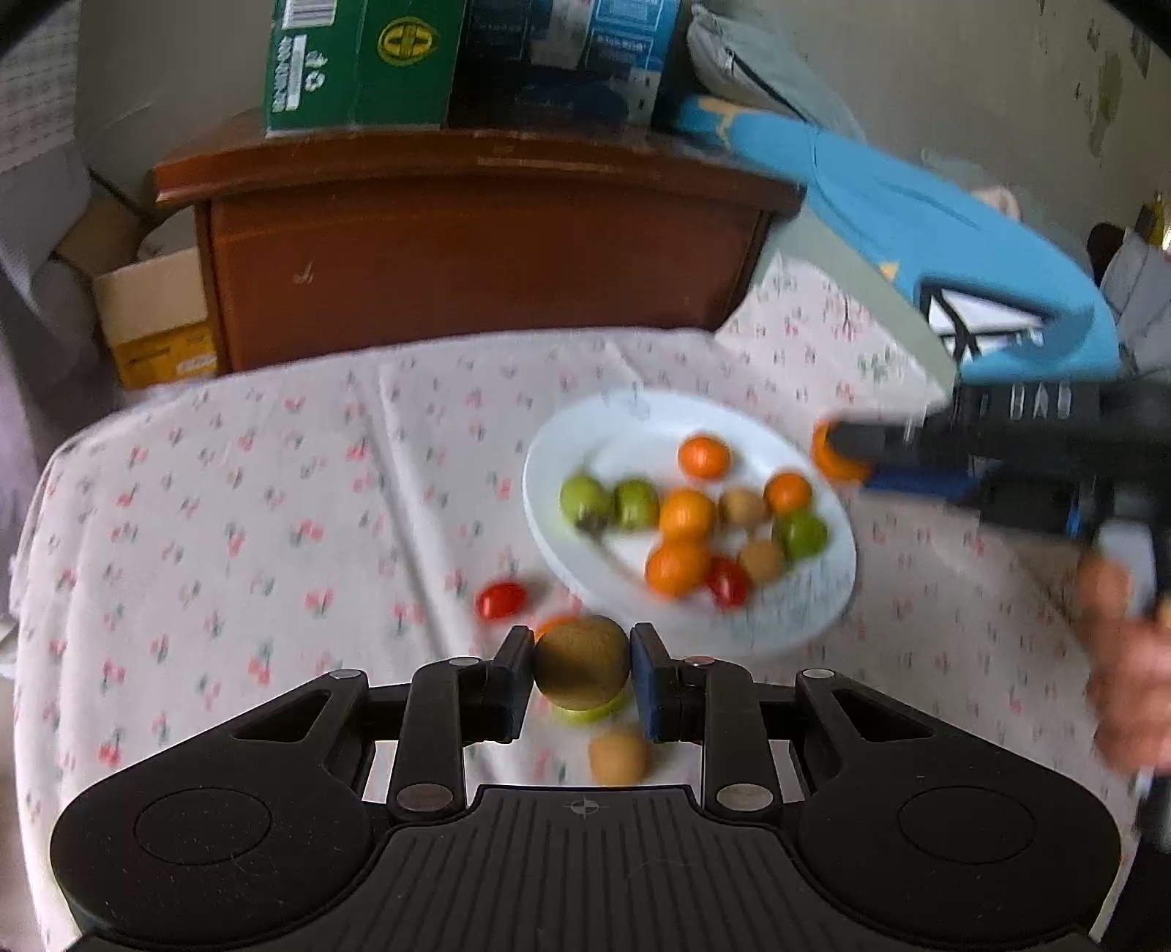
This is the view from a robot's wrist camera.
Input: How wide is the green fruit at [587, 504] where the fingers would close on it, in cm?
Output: 3.0
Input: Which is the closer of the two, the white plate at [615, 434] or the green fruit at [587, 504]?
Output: green fruit
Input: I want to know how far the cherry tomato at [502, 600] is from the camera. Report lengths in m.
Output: 0.241
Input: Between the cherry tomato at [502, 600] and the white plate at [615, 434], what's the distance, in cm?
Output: 14.9
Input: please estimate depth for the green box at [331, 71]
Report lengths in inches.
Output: 8.2
